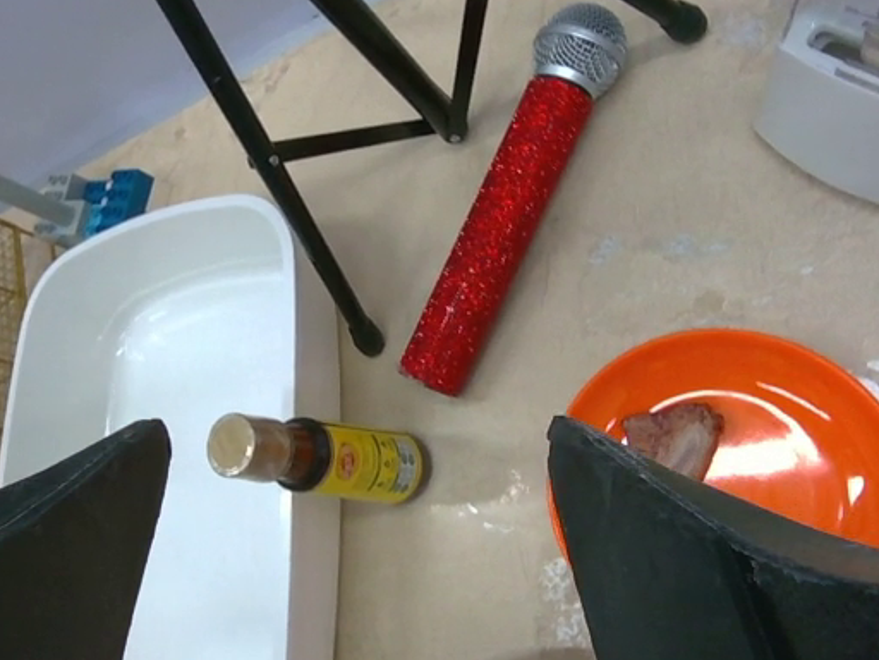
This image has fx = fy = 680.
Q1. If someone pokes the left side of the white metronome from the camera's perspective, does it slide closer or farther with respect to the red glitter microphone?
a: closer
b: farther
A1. b

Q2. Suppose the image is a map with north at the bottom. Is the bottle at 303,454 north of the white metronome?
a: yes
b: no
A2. a

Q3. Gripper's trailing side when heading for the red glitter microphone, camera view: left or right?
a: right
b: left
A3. b

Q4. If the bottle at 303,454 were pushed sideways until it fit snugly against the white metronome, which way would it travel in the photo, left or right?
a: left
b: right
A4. b

